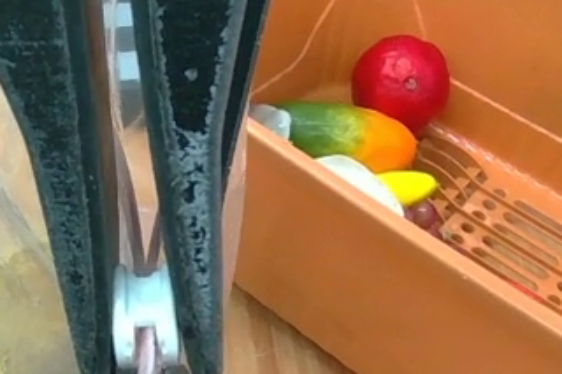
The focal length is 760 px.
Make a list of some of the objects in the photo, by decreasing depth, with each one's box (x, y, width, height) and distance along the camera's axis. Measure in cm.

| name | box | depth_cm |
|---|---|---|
| red apple | [351, 35, 100, 100] | 53.7 |
| green orange papaya | [276, 102, 142, 72] | 51.4 |
| white egg | [316, 155, 88, 61] | 45.9 |

